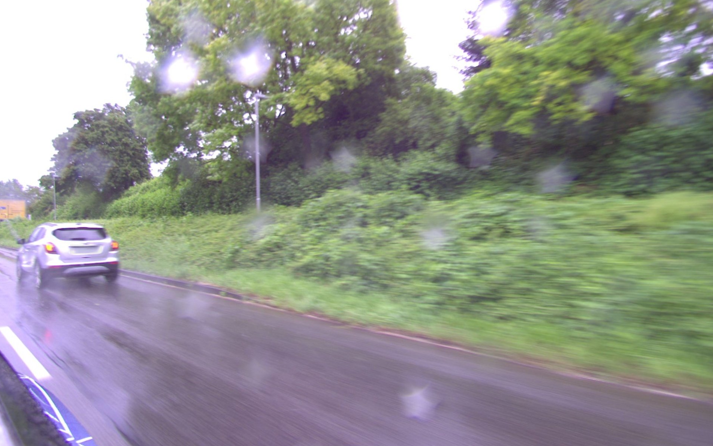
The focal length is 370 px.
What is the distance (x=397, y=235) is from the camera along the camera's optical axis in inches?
287

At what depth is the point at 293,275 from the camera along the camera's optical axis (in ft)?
27.5

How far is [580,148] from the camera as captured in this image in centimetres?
1306

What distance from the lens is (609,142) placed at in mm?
12473

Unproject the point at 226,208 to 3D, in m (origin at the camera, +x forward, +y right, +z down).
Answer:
(22.66, -7.96, -0.86)

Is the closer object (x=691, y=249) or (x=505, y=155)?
(x=691, y=249)

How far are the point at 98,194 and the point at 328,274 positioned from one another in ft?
151

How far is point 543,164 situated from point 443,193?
3.74 metres

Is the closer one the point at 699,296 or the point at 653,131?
the point at 699,296

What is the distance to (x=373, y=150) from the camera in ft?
63.0

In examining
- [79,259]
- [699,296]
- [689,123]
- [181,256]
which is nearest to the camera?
[699,296]

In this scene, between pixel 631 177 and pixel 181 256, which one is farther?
pixel 181 256

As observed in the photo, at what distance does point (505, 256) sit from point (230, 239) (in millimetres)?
8745

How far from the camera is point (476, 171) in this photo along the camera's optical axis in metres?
14.7

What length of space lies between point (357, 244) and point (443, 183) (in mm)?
7107

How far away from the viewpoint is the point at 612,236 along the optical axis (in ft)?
17.0

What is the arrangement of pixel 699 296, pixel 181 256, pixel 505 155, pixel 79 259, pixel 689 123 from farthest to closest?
pixel 505 155 → pixel 181 256 → pixel 689 123 → pixel 79 259 → pixel 699 296

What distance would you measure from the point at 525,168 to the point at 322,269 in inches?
378

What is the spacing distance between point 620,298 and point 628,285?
0.23m

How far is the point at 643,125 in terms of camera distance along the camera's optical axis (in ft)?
32.7

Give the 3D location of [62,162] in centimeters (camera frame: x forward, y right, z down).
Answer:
(3762, -3008, -598)

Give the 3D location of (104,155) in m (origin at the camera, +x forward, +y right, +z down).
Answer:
(39.03, -26.62, -6.98)

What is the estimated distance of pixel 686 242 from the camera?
5.23 m
